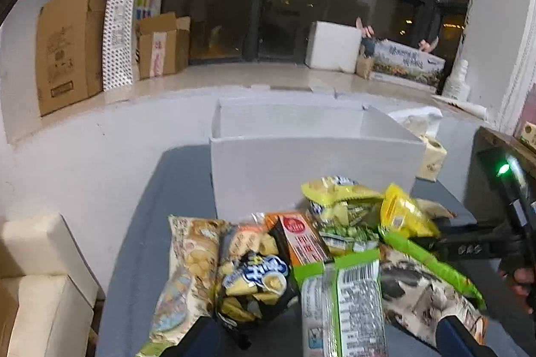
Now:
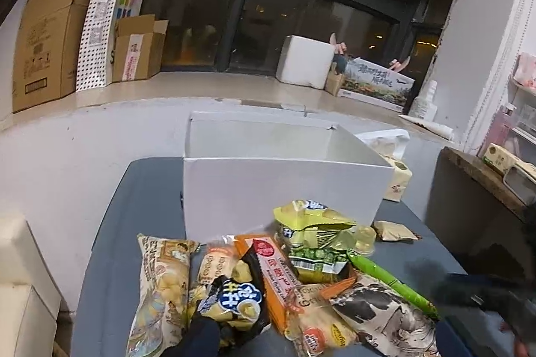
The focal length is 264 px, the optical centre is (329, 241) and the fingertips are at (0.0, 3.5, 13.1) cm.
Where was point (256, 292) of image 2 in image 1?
[281, 265]
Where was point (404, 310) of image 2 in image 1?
[435, 288]
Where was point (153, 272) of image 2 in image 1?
[181, 249]
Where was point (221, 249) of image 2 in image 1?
[252, 227]
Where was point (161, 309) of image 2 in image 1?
[187, 283]
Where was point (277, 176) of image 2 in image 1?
[306, 154]
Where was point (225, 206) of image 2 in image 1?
[256, 186]
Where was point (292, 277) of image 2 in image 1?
[322, 253]
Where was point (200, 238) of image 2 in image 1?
[231, 218]
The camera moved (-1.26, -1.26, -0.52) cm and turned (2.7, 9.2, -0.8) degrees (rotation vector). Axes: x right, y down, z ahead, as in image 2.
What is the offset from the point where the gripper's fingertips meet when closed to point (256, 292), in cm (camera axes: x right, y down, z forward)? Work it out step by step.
Match in image 1: (281, 265)
Lens distortion: too large to triangulate
Depth by eye: about 21.2 cm
Right of the camera: about -6.1 cm
Down from the camera: about 4.3 cm
Offset = (right, down, depth) - fingertips = (-6.1, 4.3, 21.2) - (0.0, 3.5, 13.1) = (-6.1, 0.8, 8.1) cm
If I closed now, would that point be between the fingertips? no
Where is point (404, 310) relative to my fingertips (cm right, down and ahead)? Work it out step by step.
Match in image 1: (435, 288)
Lens distortion: too large to triangulate
Depth by eye: about 23.9 cm
Right of the camera: about 7.2 cm
Down from the camera: about 6.6 cm
Offset = (right, down, depth) - fingertips = (7.2, 6.6, 23.9) - (0.0, 3.5, 13.1) = (7.2, 3.1, 10.8) cm
If I closed now, would that point be between the fingertips? no
